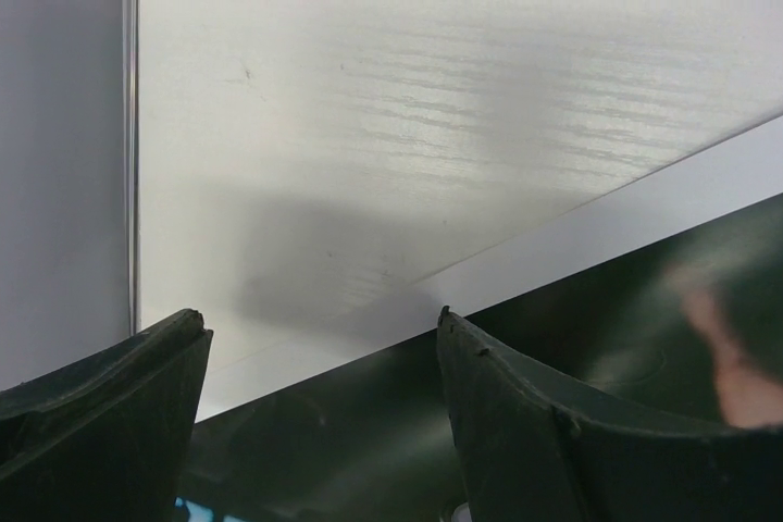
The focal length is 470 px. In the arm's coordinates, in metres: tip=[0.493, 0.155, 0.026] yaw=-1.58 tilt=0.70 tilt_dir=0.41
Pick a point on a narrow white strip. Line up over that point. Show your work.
Narrow white strip: pixel (743, 171)
Where the gripper would land: (331, 308)
Error right in the image ≈ 0.105 m
Error up in the image ≈ 0.049 m
Image right, in the arm's axes = (cos(yaw), sin(yaw)) = (cos(-1.58), sin(-1.58)) = (-0.009, -1.000)
Image up, in the arm's axes = (-sin(yaw), cos(yaw)) = (1.000, -0.009)
Move = error right × image right + error up × image up = 0.105 × (-0.009, -1.000) + 0.049 × (1.000, -0.009) = (0.048, -0.105) m
New position = tip + move = (0.493, 0.155) + (0.048, -0.105) = (0.541, 0.050) m
Distance to move = √(0.048² + (-0.105)²) = 0.115 m
Lined up before moving (within 0.02 m)? 0.115 ≥ 0.02, so no
